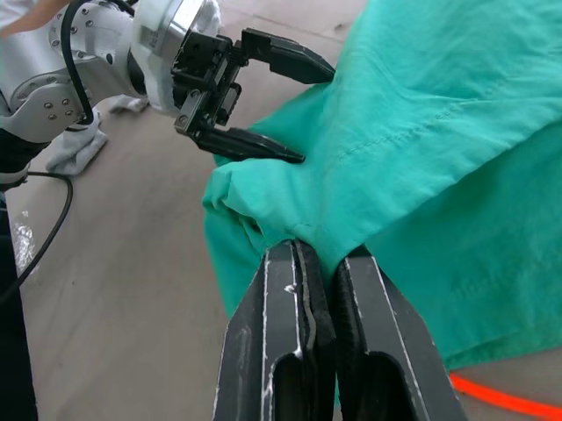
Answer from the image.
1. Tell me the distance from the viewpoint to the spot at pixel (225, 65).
Around 22.1 centimeters.
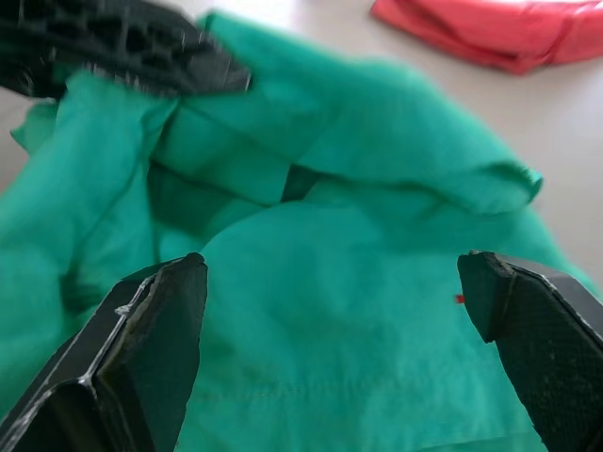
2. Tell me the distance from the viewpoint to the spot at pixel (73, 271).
Around 11.4 centimeters.
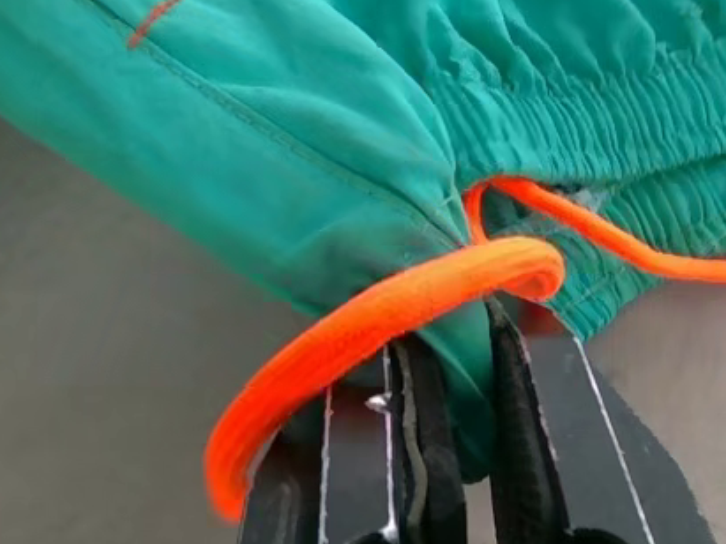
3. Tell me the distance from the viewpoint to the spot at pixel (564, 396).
Around 6.9 centimeters.
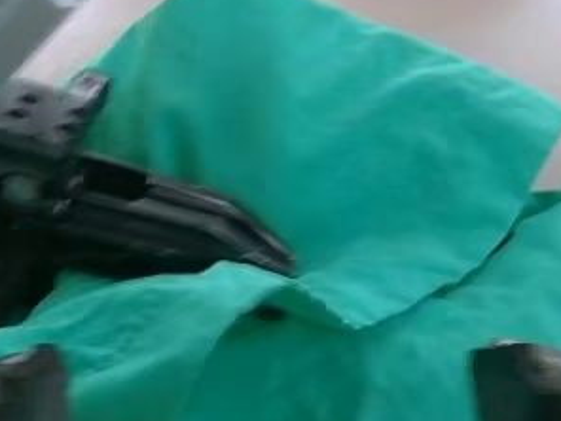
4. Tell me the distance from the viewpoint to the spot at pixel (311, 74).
Around 24.6 centimeters.
